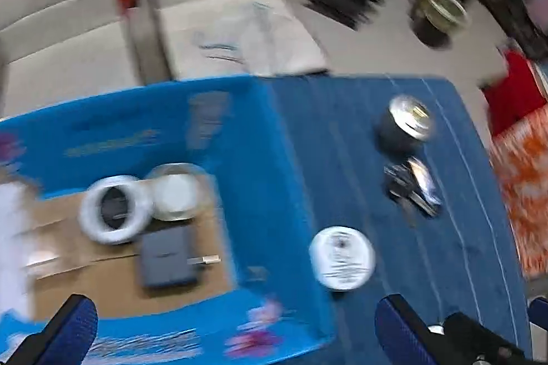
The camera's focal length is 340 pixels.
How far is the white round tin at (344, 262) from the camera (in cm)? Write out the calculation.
True size ≈ 6.9 cm
Endpoints: (336, 226), (350, 290)
Size in the image = sqrt((350 - 336)^2 + (290 - 226)^2) = 66 px
Distance = focal length * true size / size in the image = 340 * 6.9 / 66 = 35.5 cm
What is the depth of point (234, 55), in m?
0.83
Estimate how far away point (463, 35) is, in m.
1.58
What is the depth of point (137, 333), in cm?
30.6
